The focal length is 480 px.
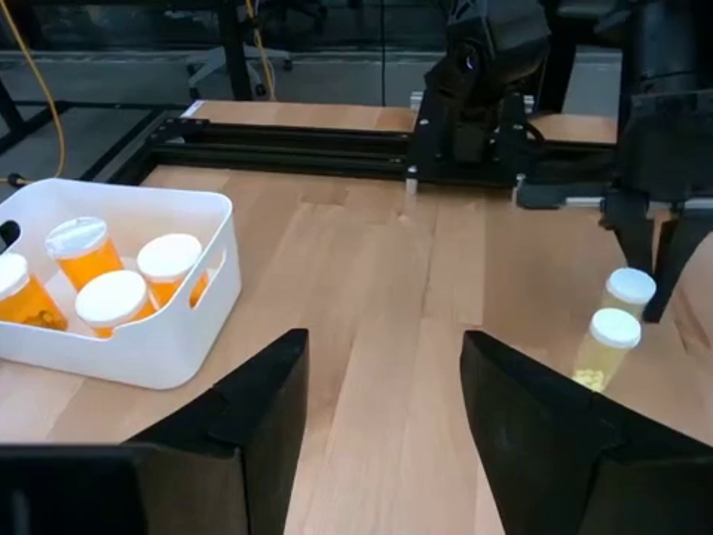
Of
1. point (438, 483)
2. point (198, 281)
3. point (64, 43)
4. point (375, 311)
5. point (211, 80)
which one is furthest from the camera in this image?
point (64, 43)

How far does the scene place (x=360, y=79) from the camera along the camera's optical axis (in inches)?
113.58

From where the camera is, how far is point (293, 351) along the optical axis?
91 mm

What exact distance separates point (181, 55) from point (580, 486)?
151.00 inches

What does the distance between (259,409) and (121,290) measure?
0.284 metres

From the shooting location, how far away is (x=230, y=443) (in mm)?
59

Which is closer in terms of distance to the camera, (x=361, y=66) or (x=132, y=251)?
(x=132, y=251)

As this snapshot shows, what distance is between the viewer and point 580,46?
0.788 metres

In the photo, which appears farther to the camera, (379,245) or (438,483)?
(379,245)

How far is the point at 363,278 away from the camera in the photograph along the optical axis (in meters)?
0.415

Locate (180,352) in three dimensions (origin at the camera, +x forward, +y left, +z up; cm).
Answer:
(32.0, 11.9, -5.8)

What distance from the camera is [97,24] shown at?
3.321 m

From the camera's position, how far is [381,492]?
0.281 metres

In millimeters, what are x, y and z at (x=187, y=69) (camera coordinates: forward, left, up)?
(3162, 1124, 1318)

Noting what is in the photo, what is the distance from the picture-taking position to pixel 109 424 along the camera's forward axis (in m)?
0.319

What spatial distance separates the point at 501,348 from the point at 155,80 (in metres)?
3.513

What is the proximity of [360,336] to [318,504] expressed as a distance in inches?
5.00
